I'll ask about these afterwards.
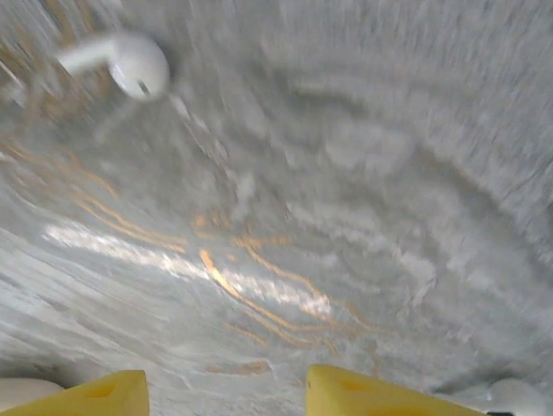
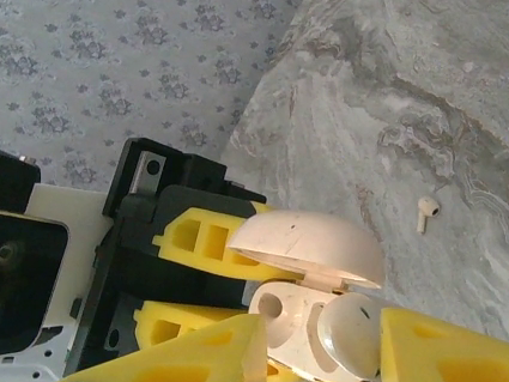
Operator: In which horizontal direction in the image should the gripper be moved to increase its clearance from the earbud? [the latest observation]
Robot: Left
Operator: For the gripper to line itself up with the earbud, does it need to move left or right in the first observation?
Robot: Left
